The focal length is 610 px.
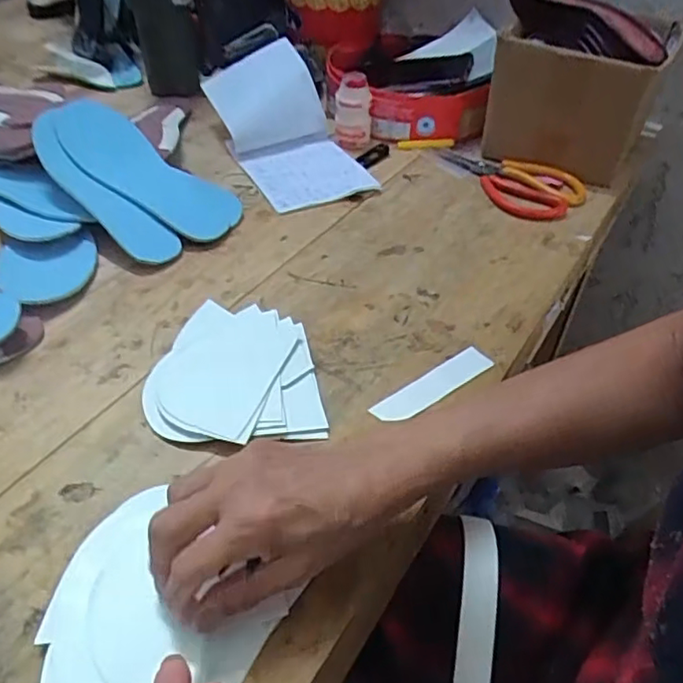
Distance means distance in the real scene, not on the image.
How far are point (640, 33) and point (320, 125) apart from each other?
0.38 metres

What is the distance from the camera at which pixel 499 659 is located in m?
0.42

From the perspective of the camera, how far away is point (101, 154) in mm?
614

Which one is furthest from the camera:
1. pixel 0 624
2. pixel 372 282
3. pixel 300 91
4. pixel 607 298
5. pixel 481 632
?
pixel 607 298

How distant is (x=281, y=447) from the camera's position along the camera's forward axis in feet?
1.17

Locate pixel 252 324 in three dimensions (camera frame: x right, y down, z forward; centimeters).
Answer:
(-7.6, -1.5, 52.6)

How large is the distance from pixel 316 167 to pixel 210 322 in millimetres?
297

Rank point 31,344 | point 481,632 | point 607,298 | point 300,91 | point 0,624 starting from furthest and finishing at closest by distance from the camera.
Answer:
1. point 607,298
2. point 300,91
3. point 31,344
4. point 481,632
5. point 0,624

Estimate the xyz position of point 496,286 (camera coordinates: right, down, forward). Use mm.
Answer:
(148, -53, 584)

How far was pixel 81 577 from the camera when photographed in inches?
14.13

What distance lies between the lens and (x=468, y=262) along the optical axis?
2.003 feet

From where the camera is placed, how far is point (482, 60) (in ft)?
2.99

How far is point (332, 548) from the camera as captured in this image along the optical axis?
1.075ft

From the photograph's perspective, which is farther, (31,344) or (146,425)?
(31,344)

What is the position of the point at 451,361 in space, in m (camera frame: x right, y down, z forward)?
(0.090, 0.016, 0.501)

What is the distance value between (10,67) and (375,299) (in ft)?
2.47

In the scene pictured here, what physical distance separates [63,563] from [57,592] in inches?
0.96

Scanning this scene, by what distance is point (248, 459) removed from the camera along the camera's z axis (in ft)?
1.11

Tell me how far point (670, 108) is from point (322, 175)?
48.7 cm

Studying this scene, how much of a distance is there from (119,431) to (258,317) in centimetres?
15.3

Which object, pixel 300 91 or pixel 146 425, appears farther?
pixel 300 91

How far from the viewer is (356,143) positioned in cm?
79.0

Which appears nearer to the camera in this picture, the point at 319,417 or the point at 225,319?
the point at 319,417
